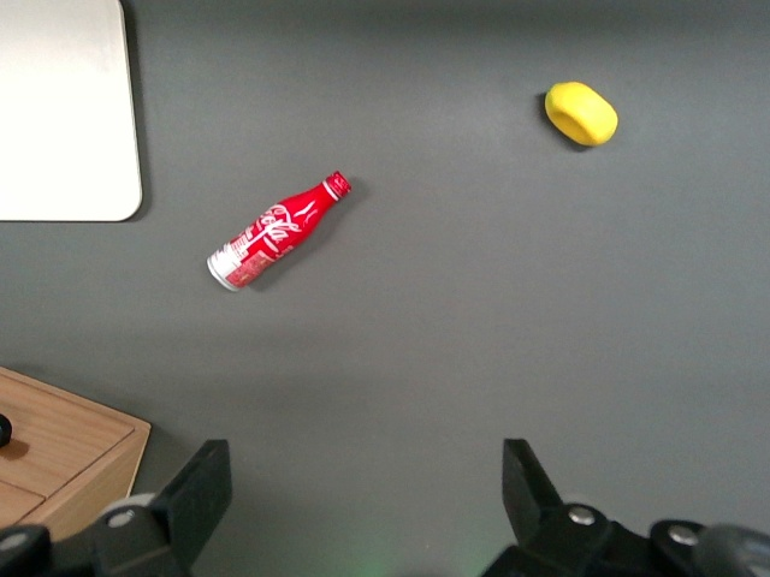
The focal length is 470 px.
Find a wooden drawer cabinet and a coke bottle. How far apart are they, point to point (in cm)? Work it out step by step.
Wooden drawer cabinet: pixel (60, 462), depth ≈ 50.4 cm
Coke bottle: pixel (274, 230), depth ≈ 51.2 cm
Offset in the image plane ≈ 34.7 cm
Depth offset = 51.2 - 50.4 = 0.8 cm
Straight-line distance = √(offset in the image plane² + depth offset²) = √(34.7² + 0.8²) = 34.7 cm
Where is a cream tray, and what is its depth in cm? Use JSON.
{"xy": [60, 111], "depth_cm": 55.2}
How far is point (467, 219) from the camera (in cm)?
56.2
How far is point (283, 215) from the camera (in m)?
0.511
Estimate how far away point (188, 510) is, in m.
0.112
